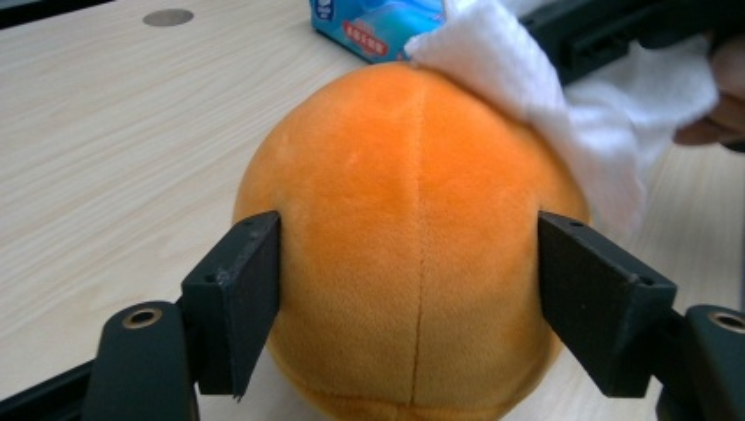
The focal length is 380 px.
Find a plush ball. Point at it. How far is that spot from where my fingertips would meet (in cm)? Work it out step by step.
Where the fingertips would meet: at (404, 235), depth ≈ 11.4 cm
Plush ball: at (406, 179), depth ≈ 7.9 cm
Ahead = object depth - fingertip depth = 7.9 - 11.4 = -3.5 cm
Right of the fingertips ≈ -0.2 cm
Down from the fingertips ≈ -1.4 cm
Straight-line distance = sqrt(ahead^2 + right^2 + down^2) = sqrt((-3.5)^2 + (-0.2)^2 + (-1.4)^2) = 3.8 cm
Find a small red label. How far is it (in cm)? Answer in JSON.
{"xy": [357, 32], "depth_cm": 32.9}
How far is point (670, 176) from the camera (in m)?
0.256
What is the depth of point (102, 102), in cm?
28.8
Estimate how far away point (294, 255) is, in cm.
8.3
